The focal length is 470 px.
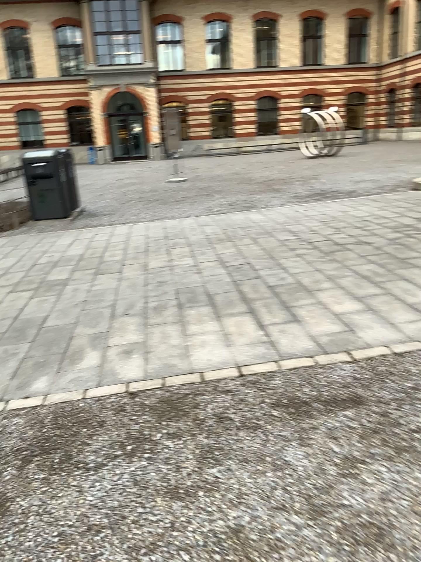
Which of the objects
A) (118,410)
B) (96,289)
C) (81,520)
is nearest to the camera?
(81,520)

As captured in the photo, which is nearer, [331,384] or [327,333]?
[331,384]

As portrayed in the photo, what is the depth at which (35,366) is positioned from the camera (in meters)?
3.27

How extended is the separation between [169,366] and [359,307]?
5.44ft

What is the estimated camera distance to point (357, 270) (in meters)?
4.65

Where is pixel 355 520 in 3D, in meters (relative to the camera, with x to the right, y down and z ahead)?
(0.55, 0.93, 1.77)

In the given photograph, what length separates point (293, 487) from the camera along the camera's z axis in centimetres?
196

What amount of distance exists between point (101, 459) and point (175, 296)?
2.26 meters

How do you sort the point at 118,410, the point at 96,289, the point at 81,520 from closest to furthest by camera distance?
1. the point at 81,520
2. the point at 118,410
3. the point at 96,289

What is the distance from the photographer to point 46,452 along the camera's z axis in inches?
92.8

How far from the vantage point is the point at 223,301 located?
13.7ft

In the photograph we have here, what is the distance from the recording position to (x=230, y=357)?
10.3 ft

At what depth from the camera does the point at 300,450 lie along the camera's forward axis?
86.3 inches

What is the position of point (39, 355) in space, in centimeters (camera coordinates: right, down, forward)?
(-126, 60, 344)

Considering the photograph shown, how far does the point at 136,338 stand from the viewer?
3588 millimetres

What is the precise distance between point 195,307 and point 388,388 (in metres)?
1.89

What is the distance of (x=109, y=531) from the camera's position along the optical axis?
6.00ft

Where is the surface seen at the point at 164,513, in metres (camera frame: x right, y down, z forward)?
(-0.18, 0.97, 1.88)

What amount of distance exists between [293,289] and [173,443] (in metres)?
2.30

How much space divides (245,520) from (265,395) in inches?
36.7

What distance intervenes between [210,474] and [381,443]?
0.82 meters

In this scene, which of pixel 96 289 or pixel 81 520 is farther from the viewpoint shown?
pixel 96 289
